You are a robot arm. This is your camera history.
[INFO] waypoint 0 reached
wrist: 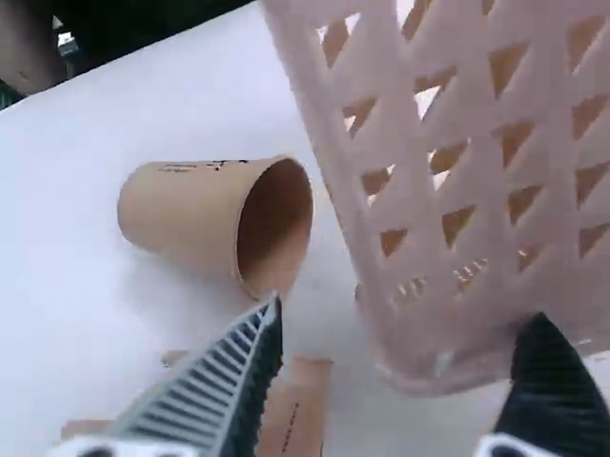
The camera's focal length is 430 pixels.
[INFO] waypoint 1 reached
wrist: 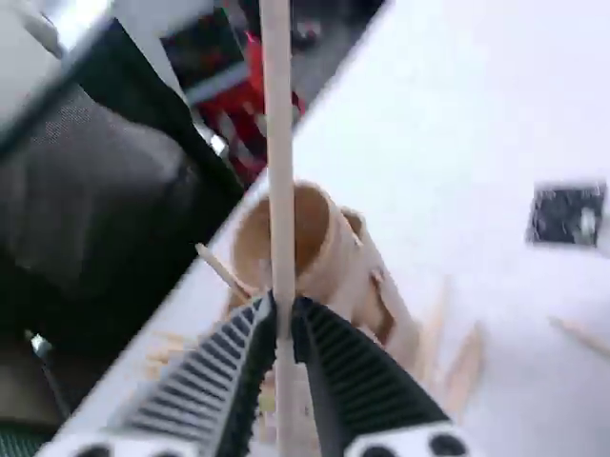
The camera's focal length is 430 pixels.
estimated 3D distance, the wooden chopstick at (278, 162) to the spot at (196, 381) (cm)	6.0
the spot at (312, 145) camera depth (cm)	54.1
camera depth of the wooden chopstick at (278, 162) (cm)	12.0
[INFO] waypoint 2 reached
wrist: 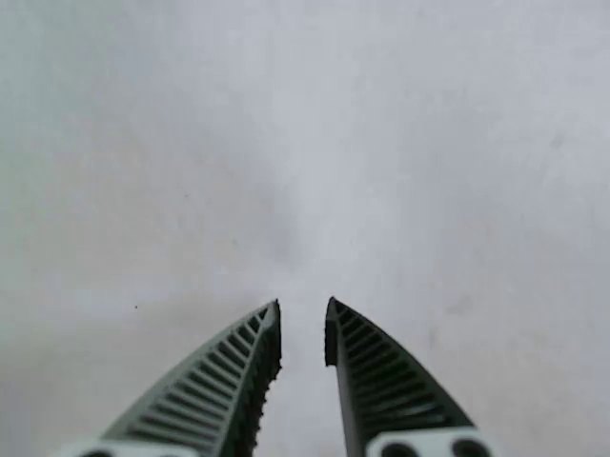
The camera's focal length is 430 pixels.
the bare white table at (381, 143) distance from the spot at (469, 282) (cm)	5.7
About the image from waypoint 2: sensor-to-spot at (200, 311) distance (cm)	14.7
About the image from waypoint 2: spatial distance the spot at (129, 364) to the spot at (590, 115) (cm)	18.1
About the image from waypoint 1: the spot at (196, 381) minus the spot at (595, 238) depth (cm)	-24.1
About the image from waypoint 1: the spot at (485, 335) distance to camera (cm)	34.4
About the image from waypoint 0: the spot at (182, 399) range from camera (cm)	8.4
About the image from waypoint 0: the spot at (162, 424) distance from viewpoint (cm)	7.9
